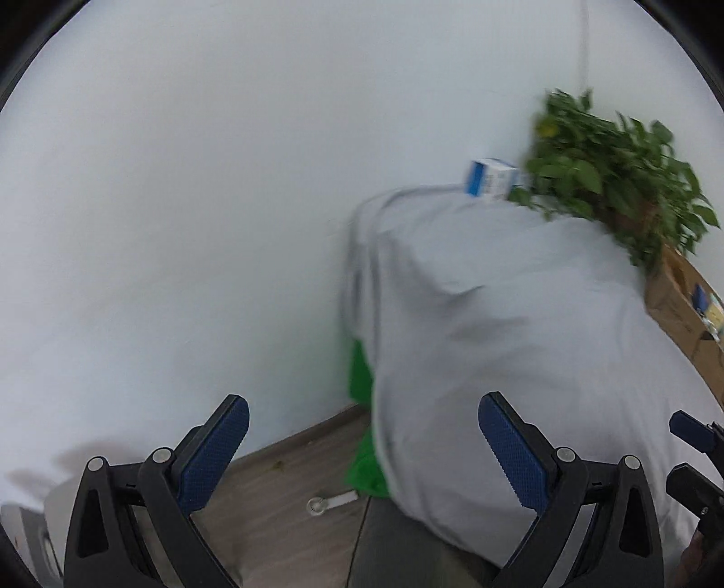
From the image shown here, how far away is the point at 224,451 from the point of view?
0.265 ft

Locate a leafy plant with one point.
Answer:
(610,177)

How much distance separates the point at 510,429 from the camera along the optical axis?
7.7cm

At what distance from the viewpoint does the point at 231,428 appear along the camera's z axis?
8.8 cm

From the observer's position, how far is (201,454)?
0.07 meters

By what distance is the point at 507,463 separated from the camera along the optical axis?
0.08 m

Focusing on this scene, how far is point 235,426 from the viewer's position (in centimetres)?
9.2

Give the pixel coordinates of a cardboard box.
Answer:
(683, 308)

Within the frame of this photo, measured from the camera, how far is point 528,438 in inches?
2.73
